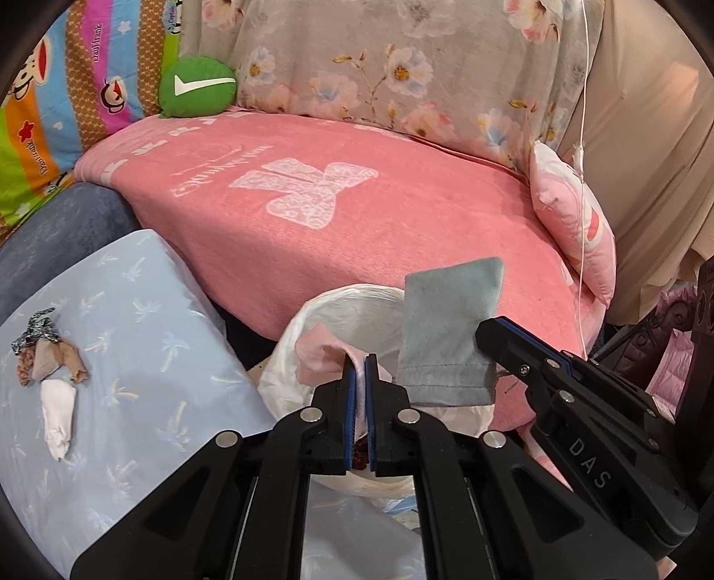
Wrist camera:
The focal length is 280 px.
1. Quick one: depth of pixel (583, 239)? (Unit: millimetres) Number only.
453
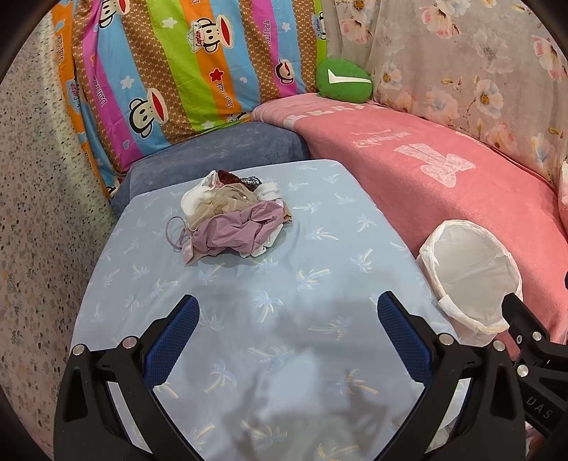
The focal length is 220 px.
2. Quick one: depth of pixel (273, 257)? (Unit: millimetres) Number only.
364
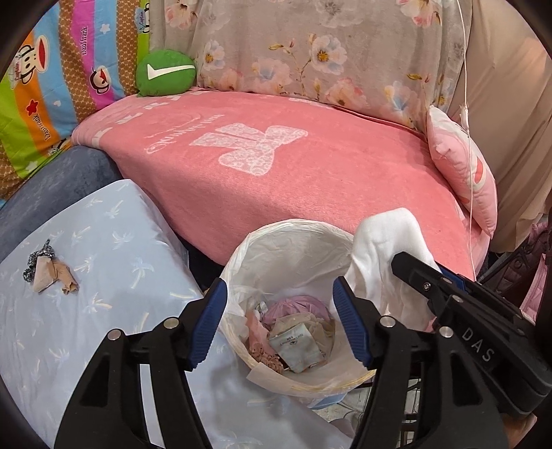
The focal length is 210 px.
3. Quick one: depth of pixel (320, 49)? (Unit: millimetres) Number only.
620
